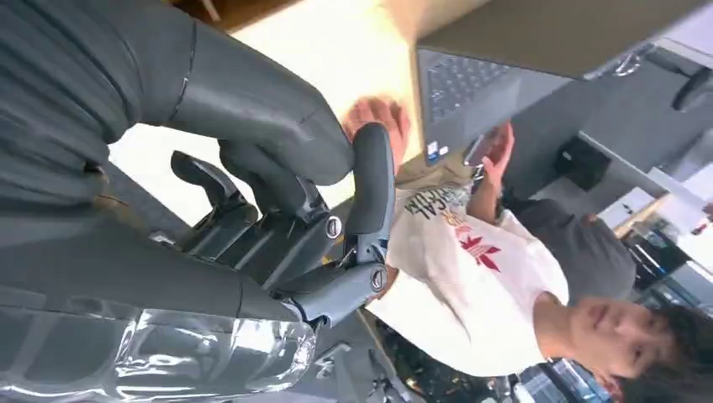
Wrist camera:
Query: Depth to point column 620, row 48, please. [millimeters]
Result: Approx. 266 mm.
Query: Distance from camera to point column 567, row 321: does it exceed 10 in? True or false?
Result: True.
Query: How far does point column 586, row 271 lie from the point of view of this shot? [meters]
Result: Approx. 1.54 m.
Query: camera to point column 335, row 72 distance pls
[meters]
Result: Approx. 0.44 m.
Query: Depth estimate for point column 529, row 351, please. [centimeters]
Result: Approx. 75 cm.
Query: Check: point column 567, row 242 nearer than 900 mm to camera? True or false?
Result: False.
